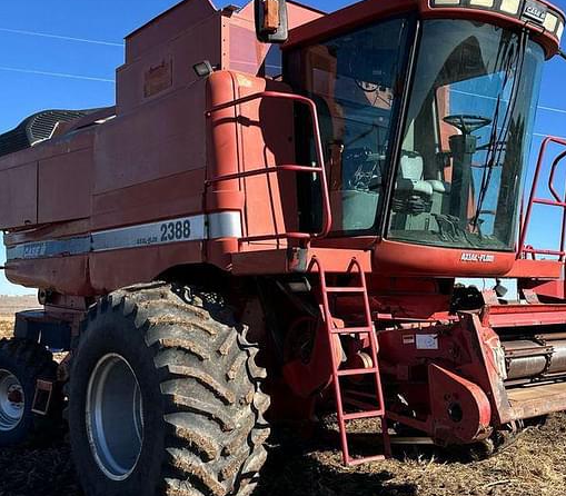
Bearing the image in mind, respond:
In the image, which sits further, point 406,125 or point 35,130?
point 35,130

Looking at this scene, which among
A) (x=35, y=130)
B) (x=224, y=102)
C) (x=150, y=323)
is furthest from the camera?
(x=35, y=130)

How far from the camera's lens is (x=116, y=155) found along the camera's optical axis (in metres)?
5.94

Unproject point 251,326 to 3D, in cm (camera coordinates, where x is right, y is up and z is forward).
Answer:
(-22, -55, 509)

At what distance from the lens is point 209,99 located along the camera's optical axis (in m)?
4.89

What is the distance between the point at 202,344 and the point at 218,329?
0.16 m

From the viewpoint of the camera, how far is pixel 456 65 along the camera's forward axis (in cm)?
470

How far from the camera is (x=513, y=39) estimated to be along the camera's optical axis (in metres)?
4.83

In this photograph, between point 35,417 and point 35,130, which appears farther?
point 35,130

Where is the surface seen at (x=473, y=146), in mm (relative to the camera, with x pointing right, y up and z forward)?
(1299, 695, 4916)

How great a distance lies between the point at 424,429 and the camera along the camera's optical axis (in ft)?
13.4

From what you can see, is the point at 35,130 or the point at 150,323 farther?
the point at 35,130

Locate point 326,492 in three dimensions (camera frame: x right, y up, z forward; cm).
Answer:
(28, -159, 469)

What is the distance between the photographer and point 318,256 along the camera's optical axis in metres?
4.28

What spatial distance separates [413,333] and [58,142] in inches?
162

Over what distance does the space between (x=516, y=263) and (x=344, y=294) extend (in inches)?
59.1

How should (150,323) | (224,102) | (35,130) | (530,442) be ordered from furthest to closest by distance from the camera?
(35,130)
(530,442)
(224,102)
(150,323)

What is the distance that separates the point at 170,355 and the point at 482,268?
7.52ft

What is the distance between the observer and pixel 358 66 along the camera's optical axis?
4872mm

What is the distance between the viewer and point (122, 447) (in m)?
4.65

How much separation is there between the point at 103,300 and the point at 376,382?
1807mm

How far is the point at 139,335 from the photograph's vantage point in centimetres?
415

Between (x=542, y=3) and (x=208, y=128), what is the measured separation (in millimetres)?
2397
